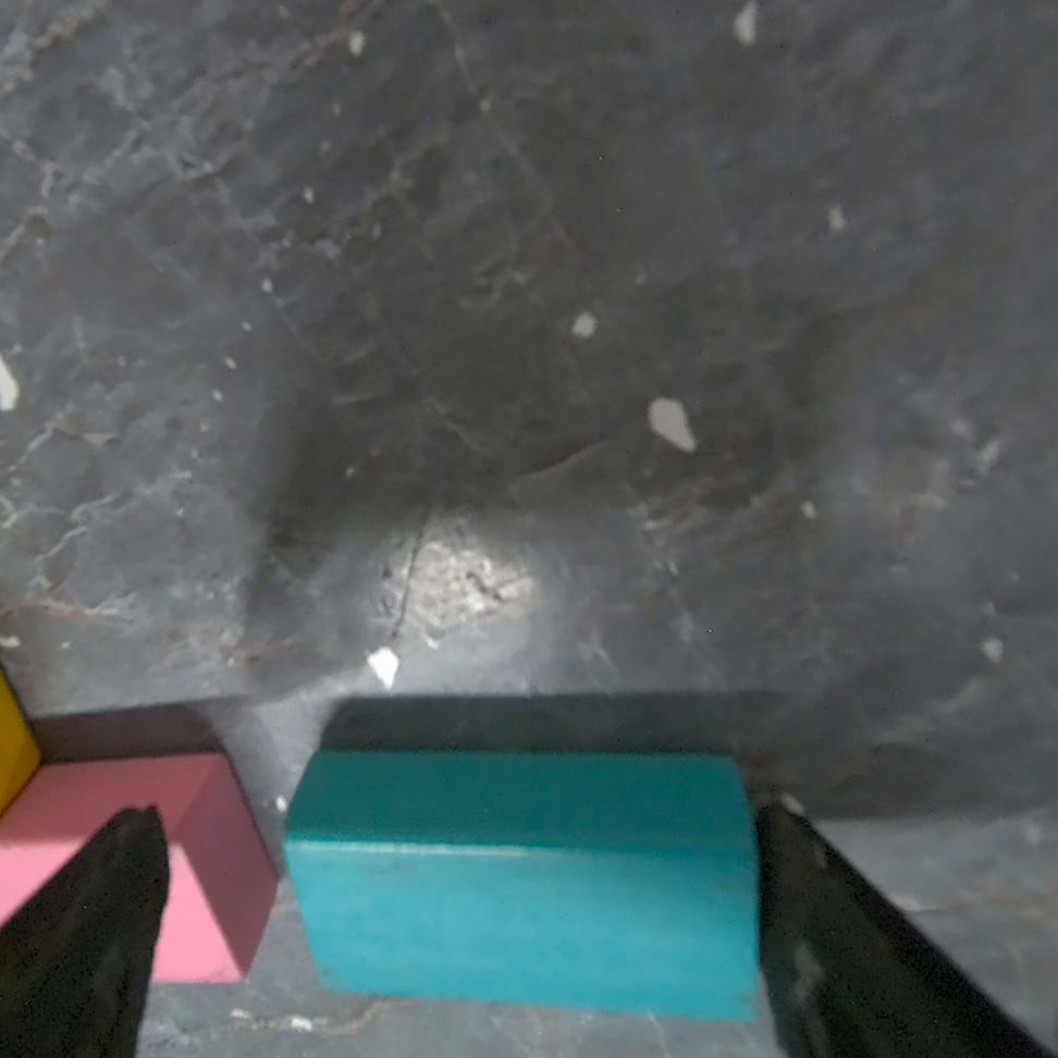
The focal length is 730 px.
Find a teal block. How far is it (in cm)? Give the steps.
Location: (508, 880)
Opposite edges: (294, 882), (757, 888)
Apparent size = √((757 − 294)² + (888 − 882)²) = 463 px
True size ≈ 6.1 cm
Distance from the camera = focal length × true size ÷ apparent size = 730 × 6.1 ÷ 463 = 9.6 cm
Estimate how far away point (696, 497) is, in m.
0.087
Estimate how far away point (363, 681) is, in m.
0.104
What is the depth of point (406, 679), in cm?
10.3
